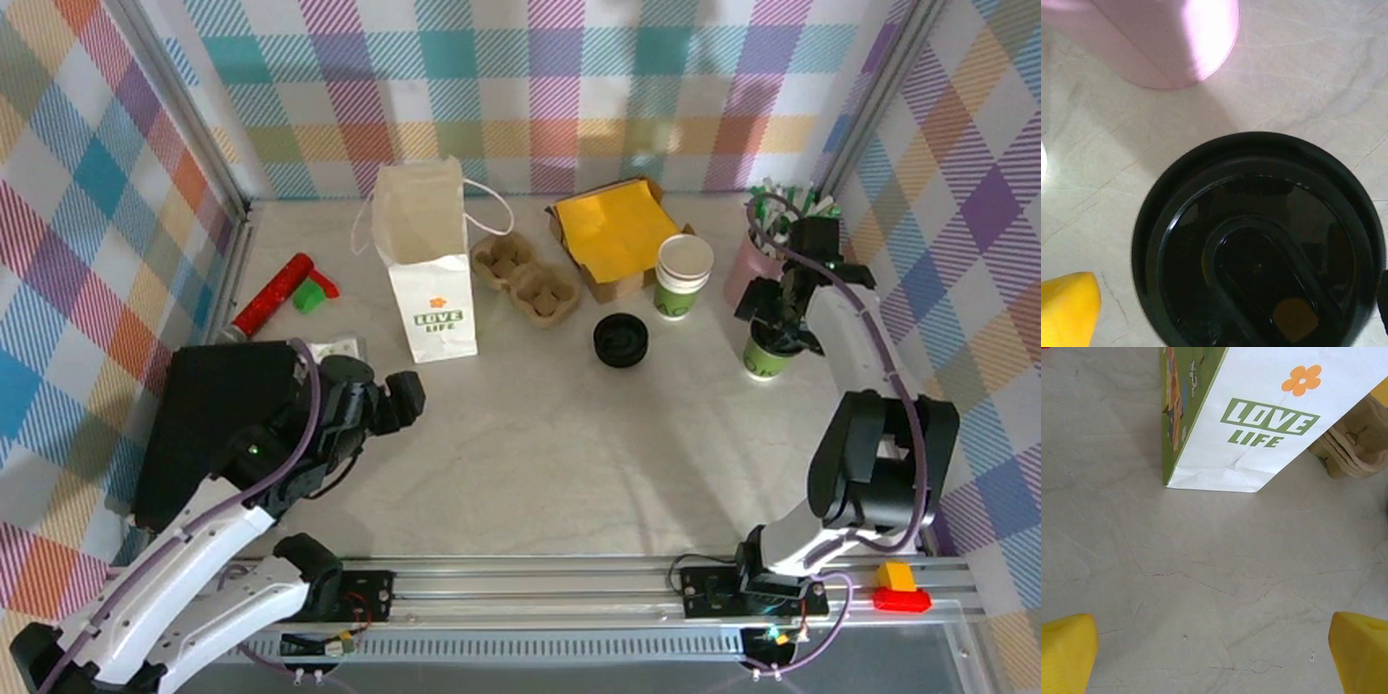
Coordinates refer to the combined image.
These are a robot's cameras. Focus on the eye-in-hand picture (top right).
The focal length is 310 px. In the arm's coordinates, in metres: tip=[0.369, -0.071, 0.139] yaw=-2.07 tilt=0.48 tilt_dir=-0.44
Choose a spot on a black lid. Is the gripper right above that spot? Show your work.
Black lid: at (1257, 249)
Going straight down, the gripper lands at: (1240, 275)
Error right in the picture ≈ 0.006 m
Error up in the picture ≈ 0.009 m
Picture right, in the arm's axes = (cos(yaw), sin(yaw)) = (cos(-2.07), sin(-2.07)) = (-0.479, -0.878)
Picture up, in the arm's axes = (-sin(yaw), cos(yaw)) = (0.878, -0.479)
Move = error right × picture right + error up × picture up = 0.006 × (-0.479, -0.878) + 0.009 × (0.878, -0.479) = (0.005, -0.010) m
New position = tip + move = (0.369, -0.071) + (0.005, -0.010) = (0.374, -0.081) m
Distance to move = √(0.005² + (-0.010)²) = 0.011 m
Lined up (within 0.02 m)? 0.011 < 0.02, so yes
